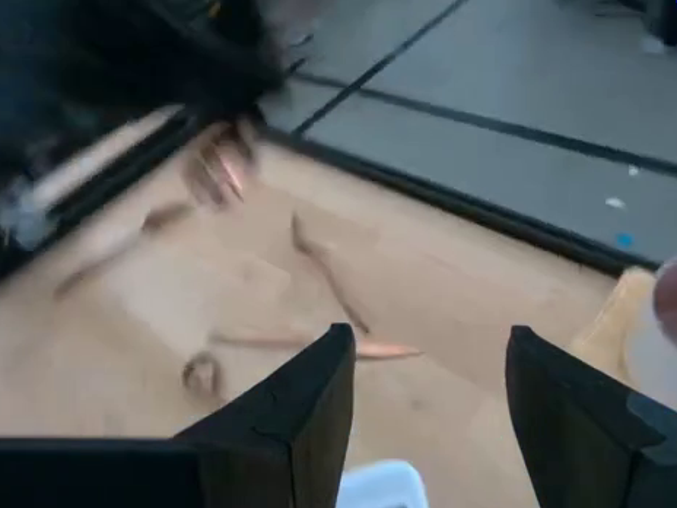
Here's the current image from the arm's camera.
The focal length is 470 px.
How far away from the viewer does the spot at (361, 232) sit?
55.1 cm
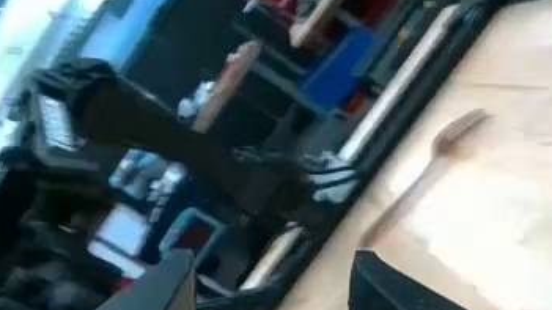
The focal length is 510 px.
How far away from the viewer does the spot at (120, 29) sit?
422.8 cm
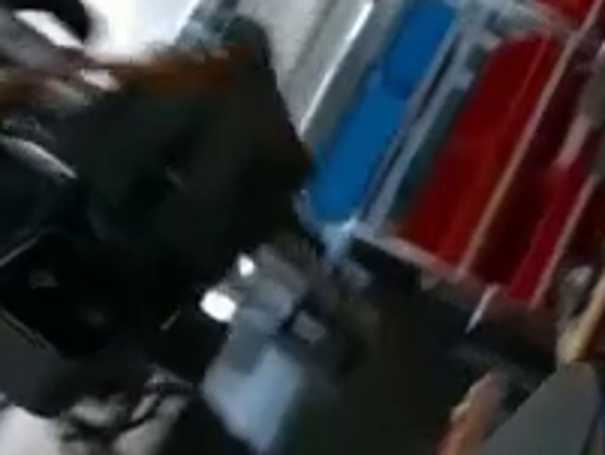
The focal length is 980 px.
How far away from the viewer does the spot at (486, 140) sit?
414.6 cm
